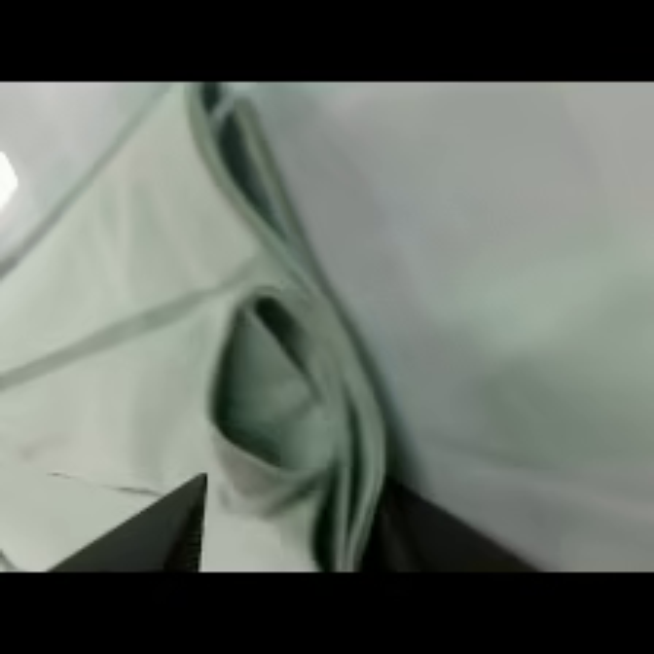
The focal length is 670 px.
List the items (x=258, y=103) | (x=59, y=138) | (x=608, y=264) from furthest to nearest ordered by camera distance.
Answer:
(x=59, y=138)
(x=258, y=103)
(x=608, y=264)

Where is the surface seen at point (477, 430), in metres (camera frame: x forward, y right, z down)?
(0.150, 0.043, 0.015)

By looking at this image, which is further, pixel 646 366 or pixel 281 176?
pixel 281 176

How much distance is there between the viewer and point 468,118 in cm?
12.5

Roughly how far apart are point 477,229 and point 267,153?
0.059 metres

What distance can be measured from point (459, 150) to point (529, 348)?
0.041 m

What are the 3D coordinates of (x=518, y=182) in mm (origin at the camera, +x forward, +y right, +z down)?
(121, 42, -33)

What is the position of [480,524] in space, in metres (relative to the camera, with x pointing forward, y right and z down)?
(0.160, 0.047, 0.038)

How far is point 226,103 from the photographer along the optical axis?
0.166 metres

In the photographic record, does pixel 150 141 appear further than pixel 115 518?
No

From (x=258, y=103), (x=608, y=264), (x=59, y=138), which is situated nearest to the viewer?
(x=608, y=264)

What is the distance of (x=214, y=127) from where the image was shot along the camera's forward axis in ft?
0.560

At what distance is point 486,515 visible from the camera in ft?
0.517

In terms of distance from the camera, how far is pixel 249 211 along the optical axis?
0.555 ft

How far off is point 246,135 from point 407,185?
0.158 feet

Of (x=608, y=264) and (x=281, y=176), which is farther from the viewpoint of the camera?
(x=281, y=176)

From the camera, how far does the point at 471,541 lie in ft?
0.477

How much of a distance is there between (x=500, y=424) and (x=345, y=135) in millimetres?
71

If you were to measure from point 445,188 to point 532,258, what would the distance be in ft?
0.072

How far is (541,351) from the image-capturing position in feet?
0.433

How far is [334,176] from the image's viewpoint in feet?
0.501

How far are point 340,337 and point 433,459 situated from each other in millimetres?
38

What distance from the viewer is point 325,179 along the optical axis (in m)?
0.155
